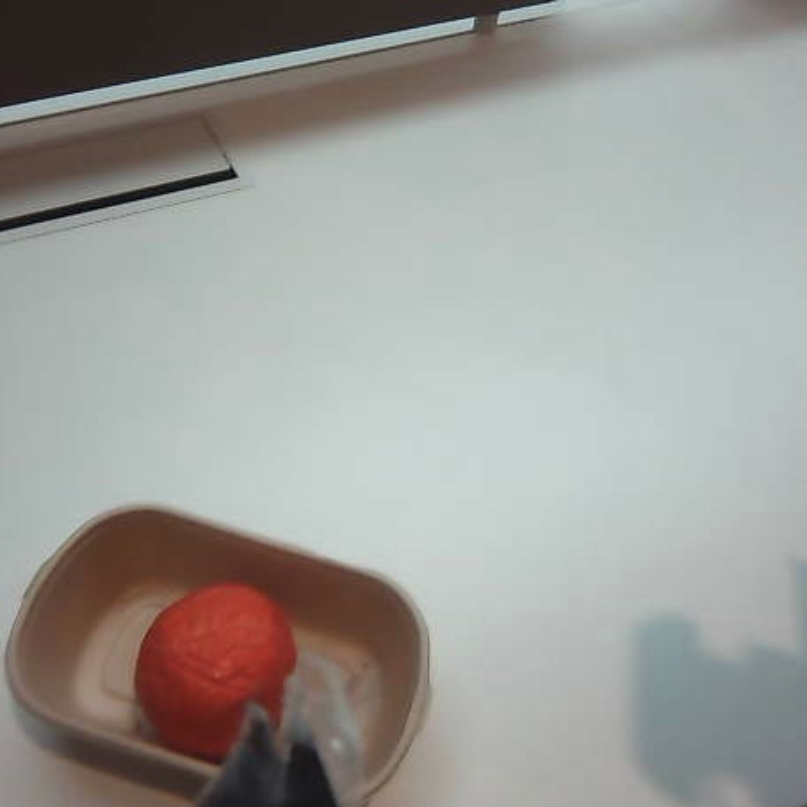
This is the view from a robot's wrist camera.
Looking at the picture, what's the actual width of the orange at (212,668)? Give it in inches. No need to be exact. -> 3 in
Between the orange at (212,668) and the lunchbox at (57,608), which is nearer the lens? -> the orange
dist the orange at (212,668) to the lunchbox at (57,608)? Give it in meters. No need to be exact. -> 0.10 m
